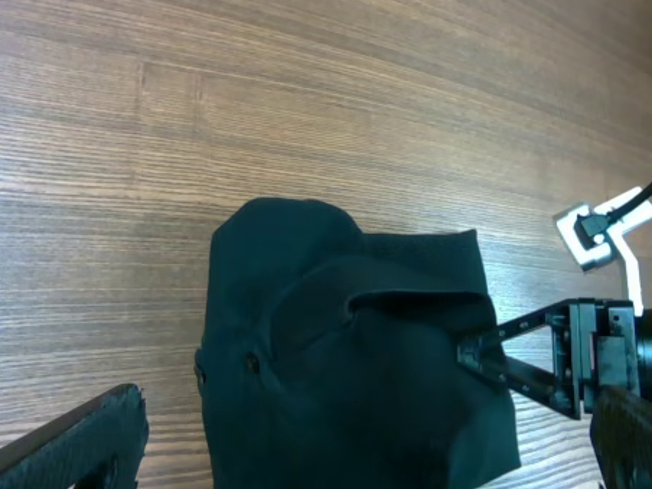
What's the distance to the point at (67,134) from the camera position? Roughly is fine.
About 29 centimeters
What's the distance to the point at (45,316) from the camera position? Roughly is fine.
About 27 centimeters
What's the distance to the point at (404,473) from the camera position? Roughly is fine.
About 31 centimeters
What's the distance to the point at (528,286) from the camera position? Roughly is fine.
About 42 centimeters
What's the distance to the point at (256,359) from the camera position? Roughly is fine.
About 30 centimeters
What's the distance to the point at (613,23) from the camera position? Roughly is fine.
About 57 centimeters
